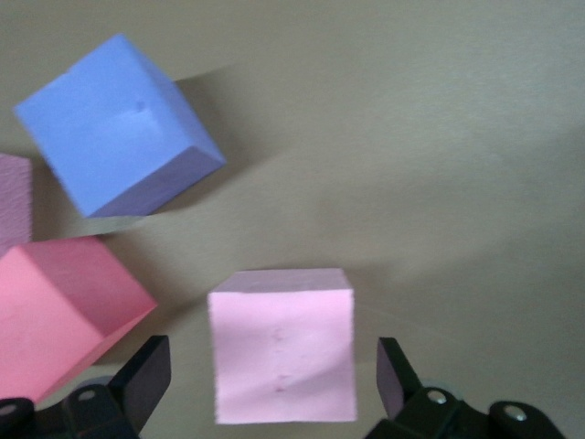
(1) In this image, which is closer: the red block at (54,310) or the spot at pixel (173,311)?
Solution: Looking at the red block at (54,310) and the spot at pixel (173,311), the camera sits closer to the red block at (54,310).
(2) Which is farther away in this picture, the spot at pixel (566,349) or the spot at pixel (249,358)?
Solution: Comparing the spot at pixel (566,349) with the spot at pixel (249,358), the object at greater depth is the spot at pixel (566,349).
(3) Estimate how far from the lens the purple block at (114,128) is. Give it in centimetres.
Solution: From where the picture was taken, the purple block at (114,128) is about 15.6 centimeters away.
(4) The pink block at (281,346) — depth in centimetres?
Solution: The image puts the pink block at (281,346) at a depth of 15.4 centimeters.
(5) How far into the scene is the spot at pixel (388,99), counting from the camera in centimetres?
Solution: The camera is separated from the spot at pixel (388,99) by 20.9 centimeters.
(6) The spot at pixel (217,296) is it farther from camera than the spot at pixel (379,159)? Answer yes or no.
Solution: no
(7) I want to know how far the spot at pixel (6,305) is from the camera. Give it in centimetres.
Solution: Seen from the camera, the spot at pixel (6,305) lies at a depth of 16.0 centimeters.
